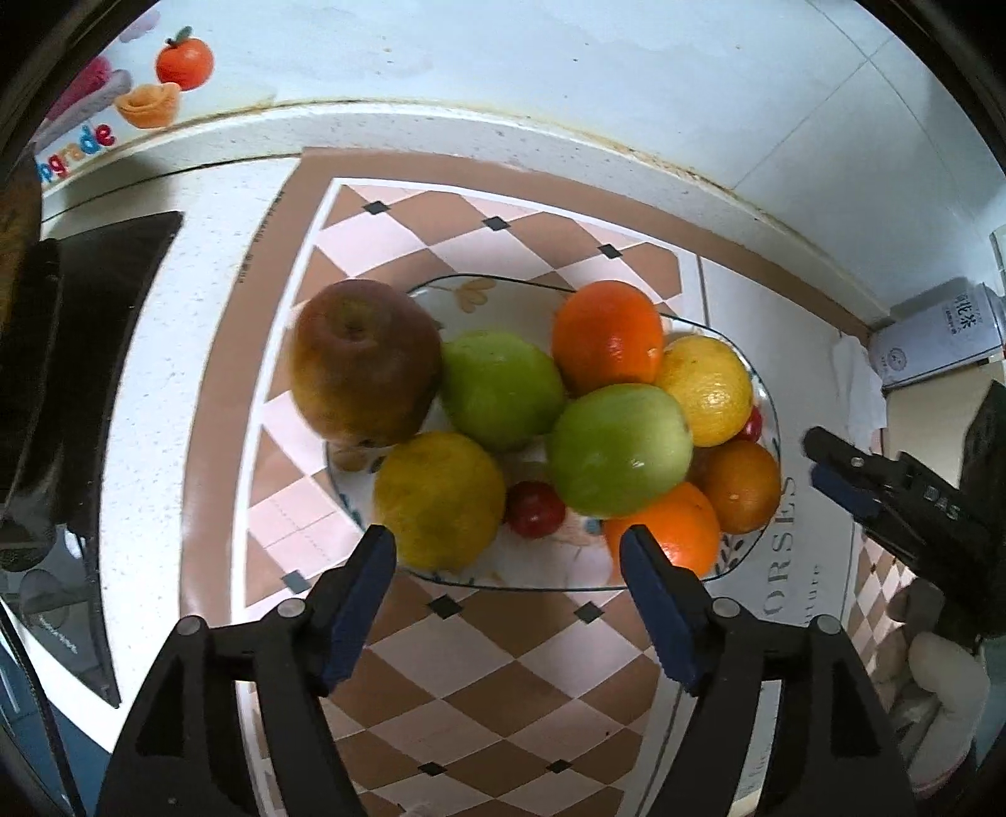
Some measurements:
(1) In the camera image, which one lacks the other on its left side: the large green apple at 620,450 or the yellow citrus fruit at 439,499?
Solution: the yellow citrus fruit
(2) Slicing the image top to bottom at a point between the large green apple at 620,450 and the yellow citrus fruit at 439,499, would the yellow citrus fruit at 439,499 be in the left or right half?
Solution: left
